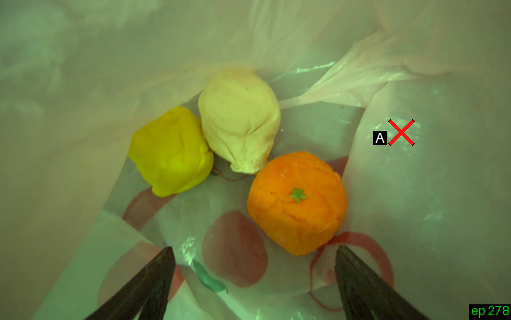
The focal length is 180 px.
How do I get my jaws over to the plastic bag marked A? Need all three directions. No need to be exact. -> Right 138mm / up 31mm / forward 93mm.
